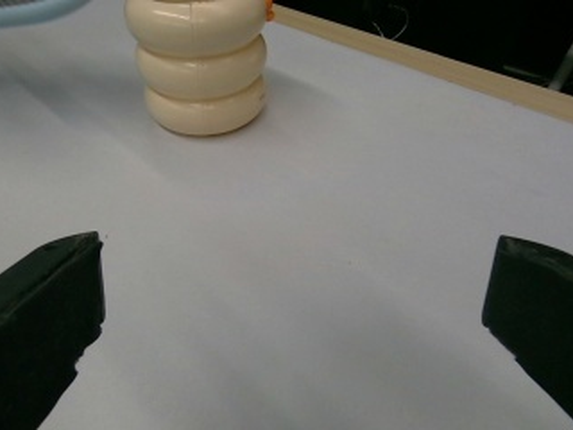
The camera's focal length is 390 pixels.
### For this photo, is the spot at column 111, row 264 or the spot at column 144, row 344 closer to the camera? Answer in a sentence.
Checking the spot at column 111, row 264 against the spot at column 144, row 344, the one with less depth is the spot at column 144, row 344.

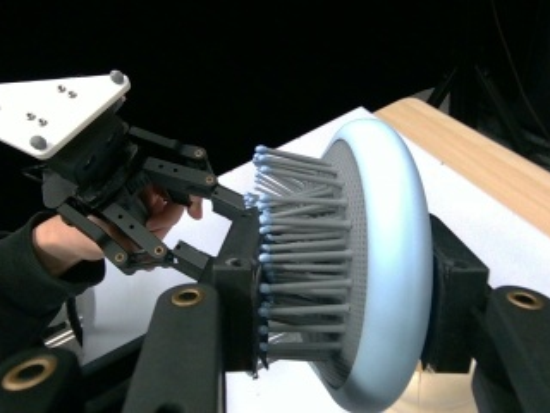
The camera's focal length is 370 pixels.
### For this photo, is the spot at column 542, row 152 or the spot at column 334, row 88 closer to the camera? Answer in a sentence.
Checking the spot at column 542, row 152 against the spot at column 334, row 88, the one with less depth is the spot at column 334, row 88.

